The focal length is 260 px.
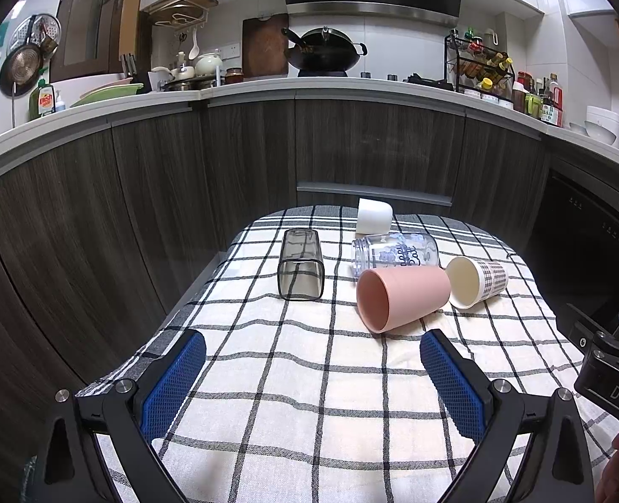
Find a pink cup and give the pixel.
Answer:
(403, 298)

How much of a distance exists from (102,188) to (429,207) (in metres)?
1.053

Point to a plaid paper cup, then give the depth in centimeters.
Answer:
(479, 281), 28.3 centimeters

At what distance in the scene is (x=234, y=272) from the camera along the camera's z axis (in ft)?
1.298

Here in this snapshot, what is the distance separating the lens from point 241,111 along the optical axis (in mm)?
833

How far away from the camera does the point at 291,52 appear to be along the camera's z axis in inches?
33.48

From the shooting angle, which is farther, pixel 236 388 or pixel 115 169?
pixel 115 169

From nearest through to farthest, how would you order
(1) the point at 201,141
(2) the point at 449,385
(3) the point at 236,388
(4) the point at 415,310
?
(2) the point at 449,385 < (3) the point at 236,388 < (4) the point at 415,310 < (1) the point at 201,141

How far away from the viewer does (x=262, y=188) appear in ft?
3.241

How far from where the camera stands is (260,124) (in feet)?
2.783

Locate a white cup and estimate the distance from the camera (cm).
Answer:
(373,216), 45.8 cm

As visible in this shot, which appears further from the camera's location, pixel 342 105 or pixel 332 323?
pixel 342 105

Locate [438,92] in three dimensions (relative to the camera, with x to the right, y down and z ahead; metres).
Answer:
(0.417, -0.520, 0.655)

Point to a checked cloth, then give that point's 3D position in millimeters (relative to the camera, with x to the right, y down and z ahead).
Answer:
[299,394], at (-10, 137, 224)

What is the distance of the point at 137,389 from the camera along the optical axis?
6.2cm

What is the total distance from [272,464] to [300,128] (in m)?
0.908

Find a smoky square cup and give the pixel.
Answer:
(301, 271)

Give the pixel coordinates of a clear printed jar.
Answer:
(394, 256)

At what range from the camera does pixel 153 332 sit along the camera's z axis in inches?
28.90

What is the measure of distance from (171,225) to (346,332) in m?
0.763

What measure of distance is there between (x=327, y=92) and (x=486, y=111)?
0.565m

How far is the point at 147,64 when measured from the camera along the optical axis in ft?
3.161

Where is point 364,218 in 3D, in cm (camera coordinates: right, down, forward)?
(10.0, -6.1, 46.1)
